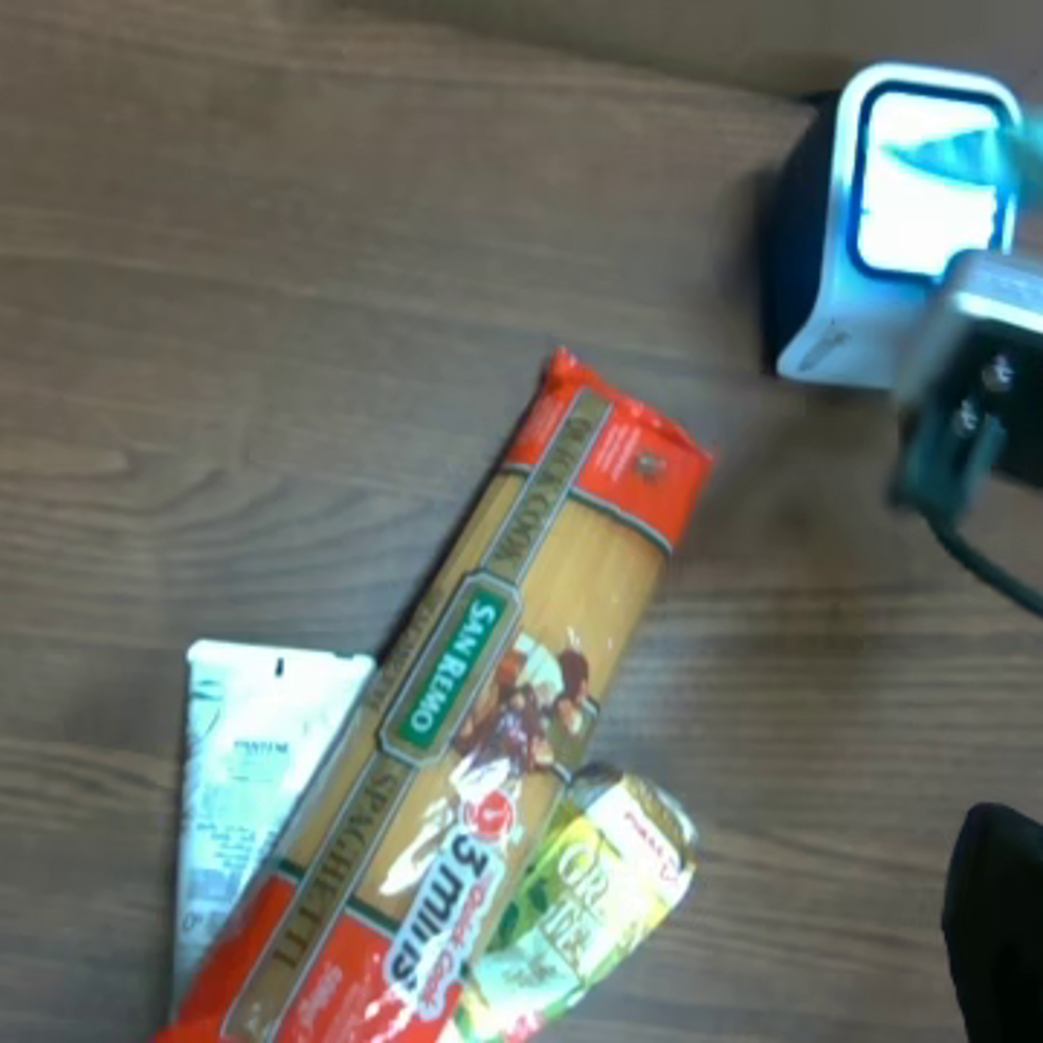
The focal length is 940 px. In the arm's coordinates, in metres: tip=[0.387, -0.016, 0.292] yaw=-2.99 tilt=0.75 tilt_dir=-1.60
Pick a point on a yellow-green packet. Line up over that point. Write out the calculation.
Yellow-green packet: pixel (604, 882)
Going straight down, the gripper lands at: (322, 809)
Error right in the image: about 0.103 m
Error up in the image: about -0.025 m
Image right, in the arm's axes = (cos(yaw), sin(yaw)) = (cos(-2.99), sin(-2.99)) = (-0.989, -0.151)
Image up, in the arm's axes = (-sin(yaw), cos(yaw)) = (0.151, -0.989)
Move = error right * image right + error up * image up = 0.103 * (-0.989, -0.151) + (-0.025) * (0.151, -0.989) = (-0.106, 0.009) m
New position = tip + move = (0.387, -0.016) + (-0.106, 0.009) = (0.281, -0.007) m
Distance to move = sqrt((-0.106)^2 + 0.009^2) = 0.106 m
Lined up before moving (within 0.02 m)? 0.106 >= 0.02, so no
